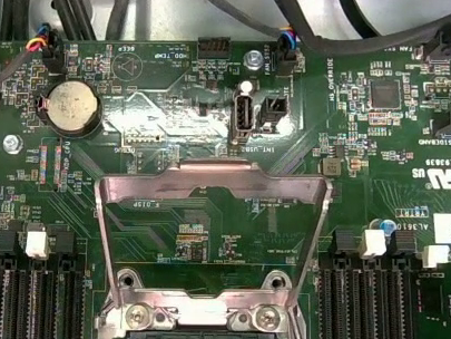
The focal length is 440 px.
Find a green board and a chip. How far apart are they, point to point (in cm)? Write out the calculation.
Green board: pixel (362, 110), depth ~ 17.2 cm
Chip: pixel (384, 90), depth ~ 17.3 cm
Gap across the image ~ 1.2 cm
Depth gap = 17.3 - 17.2 = 0.1 cm
Total distance = sqrt(gap across the image**2 + depth gap**2) = sqrt(1.2**2 + 0.1**2) = 1.2 cm
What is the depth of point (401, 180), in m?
0.17
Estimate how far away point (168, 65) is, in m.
0.18
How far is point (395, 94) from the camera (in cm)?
17.2
